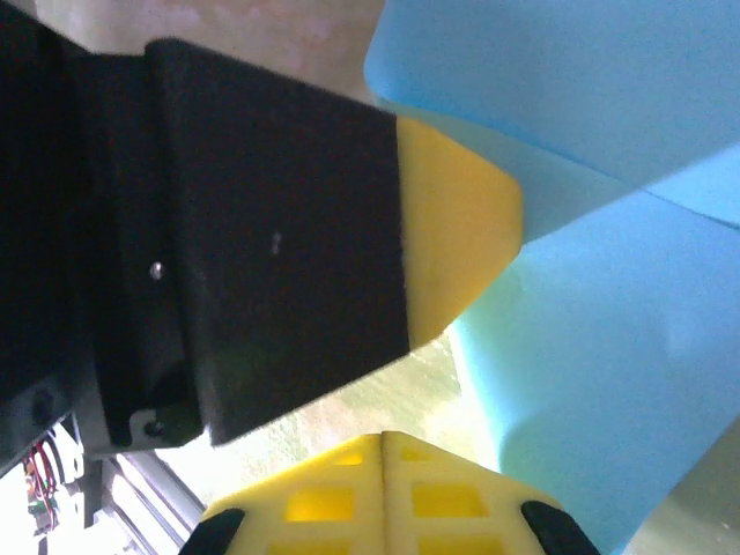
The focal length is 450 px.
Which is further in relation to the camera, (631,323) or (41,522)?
(41,522)

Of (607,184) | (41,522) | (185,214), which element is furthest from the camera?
(41,522)

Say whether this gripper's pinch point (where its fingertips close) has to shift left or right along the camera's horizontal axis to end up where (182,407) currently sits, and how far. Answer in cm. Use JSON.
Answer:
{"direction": "left", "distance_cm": 3.3}

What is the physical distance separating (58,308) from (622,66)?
0.10 m

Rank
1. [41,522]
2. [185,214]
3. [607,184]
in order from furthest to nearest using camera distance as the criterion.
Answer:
[41,522] > [607,184] > [185,214]

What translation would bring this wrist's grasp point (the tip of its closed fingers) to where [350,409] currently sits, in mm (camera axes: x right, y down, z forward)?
(-8, 3, 43)

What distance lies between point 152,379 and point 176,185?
0.03 m

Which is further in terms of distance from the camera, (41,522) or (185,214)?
(41,522)

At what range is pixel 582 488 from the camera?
0.322 ft

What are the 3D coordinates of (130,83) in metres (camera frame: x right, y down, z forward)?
(-0.033, -0.027, 0.061)

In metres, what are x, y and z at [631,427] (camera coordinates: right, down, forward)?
(0.052, 0.030, 0.090)

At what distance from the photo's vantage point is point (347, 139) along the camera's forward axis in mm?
62

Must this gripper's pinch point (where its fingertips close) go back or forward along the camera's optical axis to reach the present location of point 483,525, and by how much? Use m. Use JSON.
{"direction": "back", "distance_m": 0.034}

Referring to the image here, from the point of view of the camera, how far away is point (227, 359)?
66 mm

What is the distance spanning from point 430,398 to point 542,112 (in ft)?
0.24

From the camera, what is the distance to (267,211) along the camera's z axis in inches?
2.45

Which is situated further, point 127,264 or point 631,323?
point 631,323

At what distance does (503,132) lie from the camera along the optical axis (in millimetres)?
95

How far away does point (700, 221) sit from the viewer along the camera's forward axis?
0.08m

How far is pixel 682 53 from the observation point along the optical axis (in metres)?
0.07

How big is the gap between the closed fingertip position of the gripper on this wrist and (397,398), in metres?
0.03

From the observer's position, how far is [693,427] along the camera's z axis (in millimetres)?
84

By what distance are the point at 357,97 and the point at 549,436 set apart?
0.309ft

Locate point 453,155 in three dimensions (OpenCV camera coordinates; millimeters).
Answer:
(12, -19, 69)

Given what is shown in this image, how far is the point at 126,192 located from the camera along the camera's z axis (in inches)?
2.50

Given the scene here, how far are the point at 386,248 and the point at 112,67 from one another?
0.04 metres

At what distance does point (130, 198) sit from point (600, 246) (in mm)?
83
